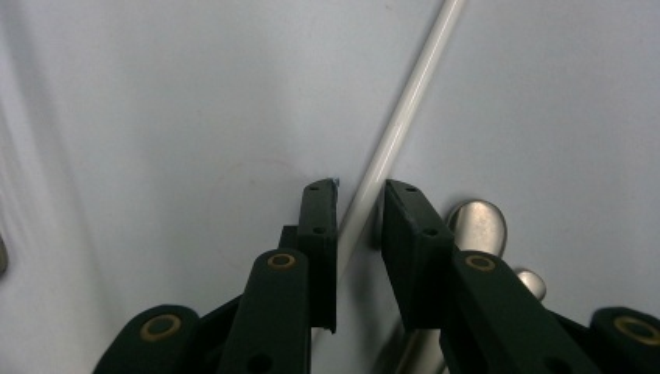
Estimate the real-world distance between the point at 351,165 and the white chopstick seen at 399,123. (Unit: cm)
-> 2.0 cm.
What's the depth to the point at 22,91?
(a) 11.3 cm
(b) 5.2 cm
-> (a) 11.3 cm
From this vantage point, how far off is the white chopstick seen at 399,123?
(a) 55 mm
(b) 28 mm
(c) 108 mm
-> (c) 108 mm
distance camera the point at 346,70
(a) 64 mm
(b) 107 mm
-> (b) 107 mm
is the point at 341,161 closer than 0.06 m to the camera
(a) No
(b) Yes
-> (a) No
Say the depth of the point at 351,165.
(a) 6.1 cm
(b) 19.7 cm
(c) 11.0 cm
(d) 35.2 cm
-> (c) 11.0 cm
